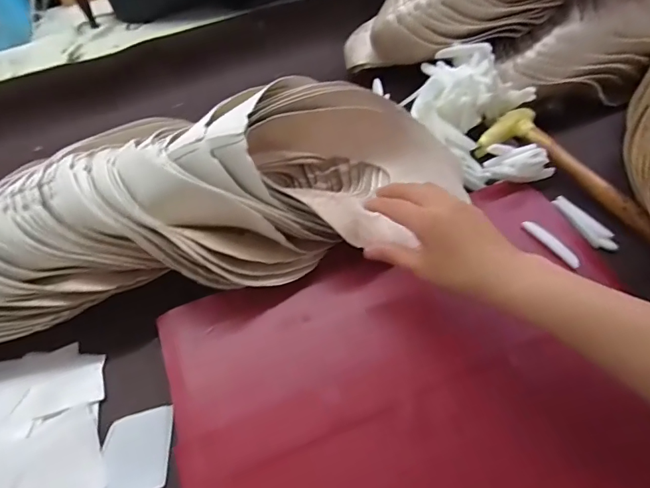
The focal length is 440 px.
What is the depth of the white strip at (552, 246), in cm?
43.5
